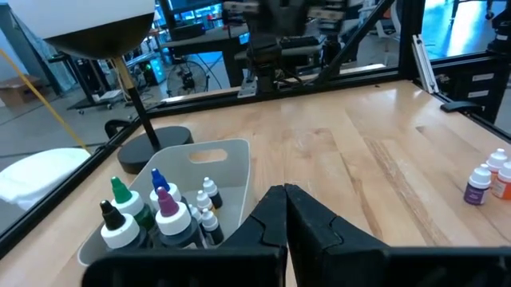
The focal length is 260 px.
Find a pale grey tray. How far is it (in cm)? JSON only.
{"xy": [227, 171], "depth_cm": 38.3}
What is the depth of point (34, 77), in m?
4.914
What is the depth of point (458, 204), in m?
0.298
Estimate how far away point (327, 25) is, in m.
0.388
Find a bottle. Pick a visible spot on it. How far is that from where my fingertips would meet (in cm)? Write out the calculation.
Where the fingertips would meet: pixel (281, 191), depth ≈ 11.0 cm
Bottle: pixel (480, 180), depth ≈ 27.8 cm
Ahead = object depth - fingertip depth = 27.8 - 11.0 = 16.8 cm
Right of the fingertips ≈ 23.2 cm
Down from the fingertips ≈ 1.8 cm
Straight-line distance = √(ahead² + right² + down²) = √(16.8² + 23.2² + 1.8²) = 28.7 cm
